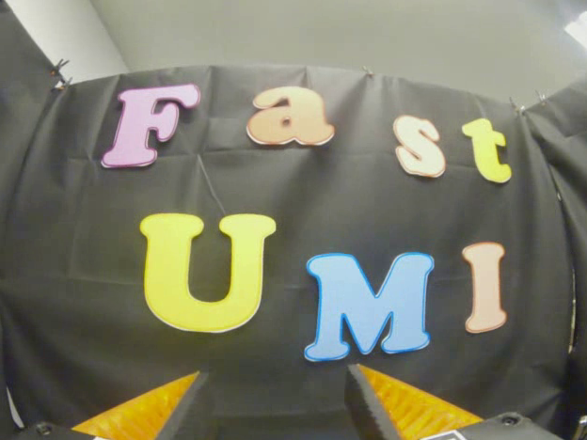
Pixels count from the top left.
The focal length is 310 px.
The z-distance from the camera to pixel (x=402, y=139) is 34.7 inches.
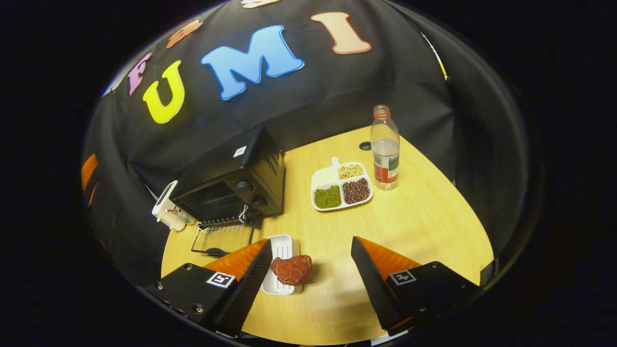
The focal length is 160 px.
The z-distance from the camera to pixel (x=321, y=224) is 13.3 inches.
